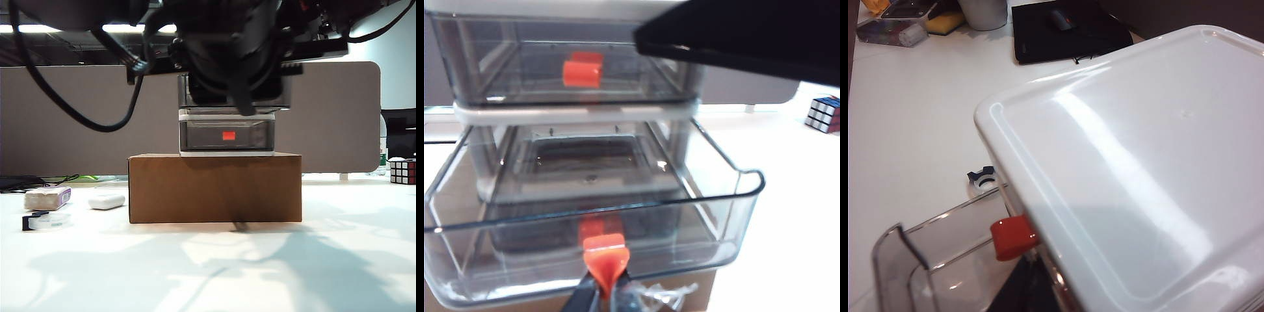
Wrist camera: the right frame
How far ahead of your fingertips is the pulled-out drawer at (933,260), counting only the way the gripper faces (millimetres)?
About 166 millimetres along the axis.
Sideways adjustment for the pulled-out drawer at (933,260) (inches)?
Best guess: 5.6 inches to the left.
